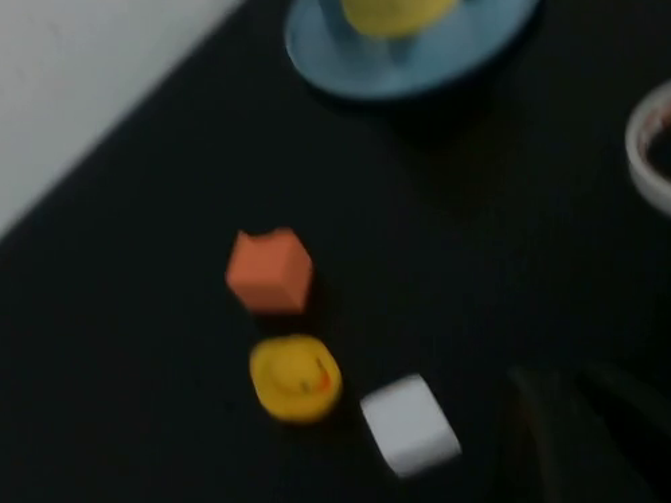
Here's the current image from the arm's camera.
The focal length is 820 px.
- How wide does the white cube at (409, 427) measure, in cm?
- 3.7 cm.
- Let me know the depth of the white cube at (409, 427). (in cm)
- 41.1 cm.
